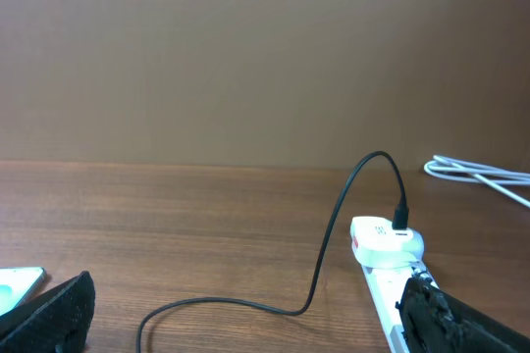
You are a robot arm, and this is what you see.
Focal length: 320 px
How far are the tips of the gripper jaws from the phone seen at (3, 285)? Tell me briefly.
Answer: Distance is 36.1 centimeters.
